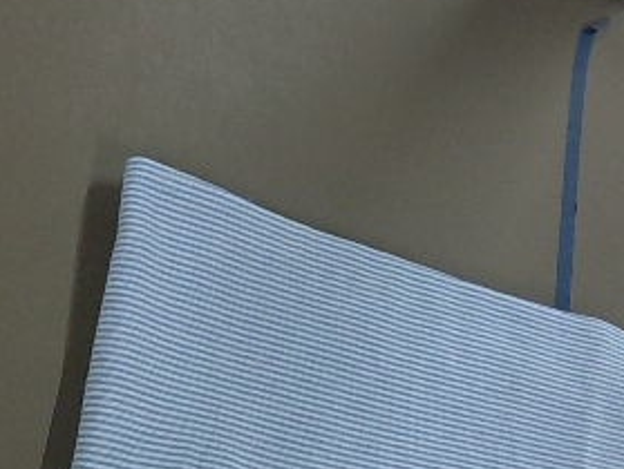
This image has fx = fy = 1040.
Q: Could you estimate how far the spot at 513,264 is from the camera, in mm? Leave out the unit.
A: 491
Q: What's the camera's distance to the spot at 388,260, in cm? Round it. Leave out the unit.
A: 44
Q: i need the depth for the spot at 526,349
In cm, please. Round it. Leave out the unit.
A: 48
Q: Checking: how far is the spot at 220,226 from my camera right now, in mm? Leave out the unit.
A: 397
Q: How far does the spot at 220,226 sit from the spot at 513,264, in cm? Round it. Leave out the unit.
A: 16
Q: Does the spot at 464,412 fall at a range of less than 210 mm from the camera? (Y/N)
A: N
